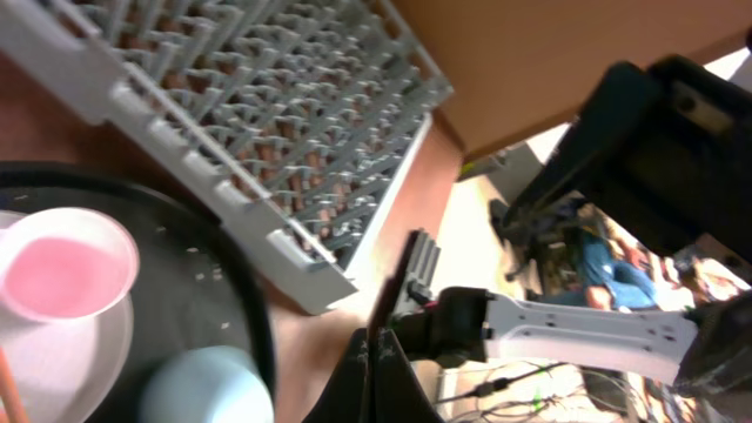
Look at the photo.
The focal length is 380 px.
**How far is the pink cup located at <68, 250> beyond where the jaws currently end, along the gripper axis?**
176 millimeters

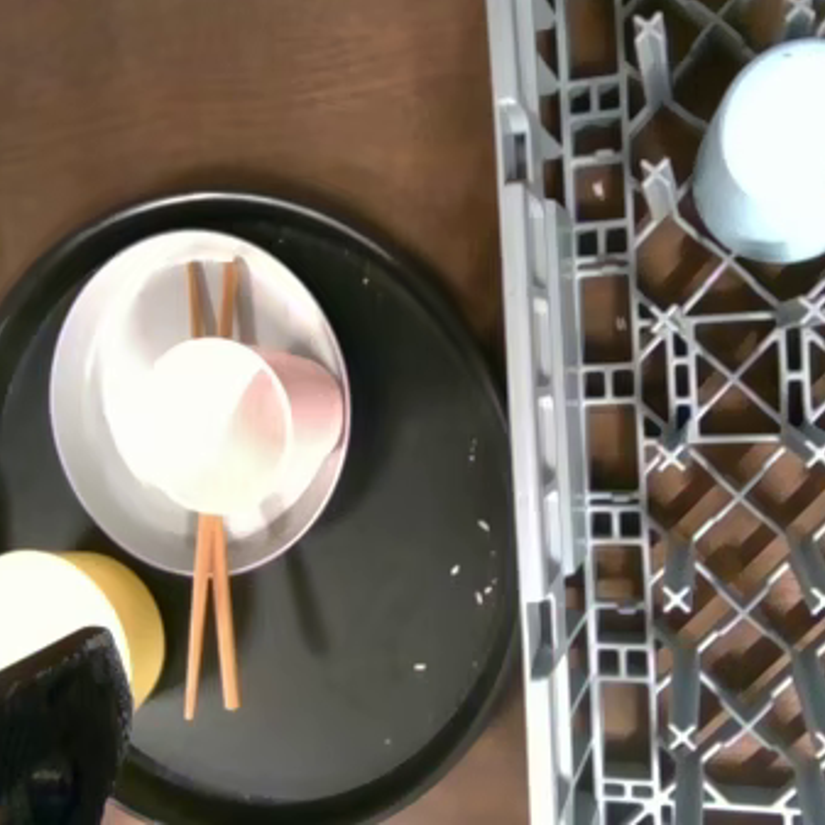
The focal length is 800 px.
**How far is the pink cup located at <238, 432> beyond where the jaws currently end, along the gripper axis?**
237 millimeters

